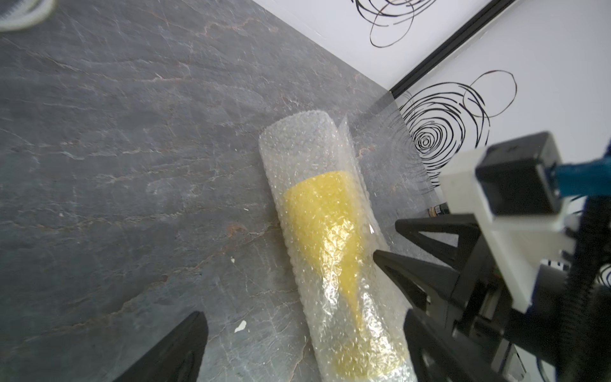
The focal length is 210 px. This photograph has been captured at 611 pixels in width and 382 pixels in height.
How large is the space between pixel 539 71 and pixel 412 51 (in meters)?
0.31

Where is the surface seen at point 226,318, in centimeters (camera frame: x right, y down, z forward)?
(-6.6, 10.0, 18.1)

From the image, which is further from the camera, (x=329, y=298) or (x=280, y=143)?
(x=280, y=143)

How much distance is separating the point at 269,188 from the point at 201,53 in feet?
0.60

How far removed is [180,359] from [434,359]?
0.09m

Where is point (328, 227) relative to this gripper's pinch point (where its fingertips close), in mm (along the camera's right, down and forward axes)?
(24, -19, 111)

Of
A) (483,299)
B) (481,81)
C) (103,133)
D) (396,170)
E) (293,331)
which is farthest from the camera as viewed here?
(481,81)

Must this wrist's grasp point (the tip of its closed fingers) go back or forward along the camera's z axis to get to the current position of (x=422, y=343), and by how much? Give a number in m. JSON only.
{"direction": "back", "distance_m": 0.018}

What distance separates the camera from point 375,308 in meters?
0.20

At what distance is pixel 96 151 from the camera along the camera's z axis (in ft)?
0.55

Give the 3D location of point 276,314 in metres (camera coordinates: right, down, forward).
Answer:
(-0.027, 0.112, 0.208)

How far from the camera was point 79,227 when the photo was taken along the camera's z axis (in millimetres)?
145

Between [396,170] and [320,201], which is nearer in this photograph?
[320,201]

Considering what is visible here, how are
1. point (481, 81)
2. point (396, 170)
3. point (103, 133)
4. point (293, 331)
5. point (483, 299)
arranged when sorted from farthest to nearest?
point (481, 81)
point (396, 170)
point (293, 331)
point (103, 133)
point (483, 299)

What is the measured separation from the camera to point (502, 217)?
117mm

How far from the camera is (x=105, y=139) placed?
17.3cm

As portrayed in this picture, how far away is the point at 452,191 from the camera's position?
129mm

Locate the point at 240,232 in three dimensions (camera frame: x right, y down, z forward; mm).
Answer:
(-64, 38, 216)

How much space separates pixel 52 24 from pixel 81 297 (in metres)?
0.21

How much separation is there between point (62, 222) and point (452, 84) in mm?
905

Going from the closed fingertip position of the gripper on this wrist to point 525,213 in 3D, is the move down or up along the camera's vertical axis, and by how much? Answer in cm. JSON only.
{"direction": "up", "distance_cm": 4.0}

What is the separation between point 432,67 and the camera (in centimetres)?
71.1

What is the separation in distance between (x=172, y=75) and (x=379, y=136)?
17.34 inches

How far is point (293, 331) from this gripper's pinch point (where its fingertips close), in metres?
0.14

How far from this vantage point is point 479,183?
11.4cm

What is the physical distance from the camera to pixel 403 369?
0.617ft

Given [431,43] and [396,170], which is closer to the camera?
[396,170]
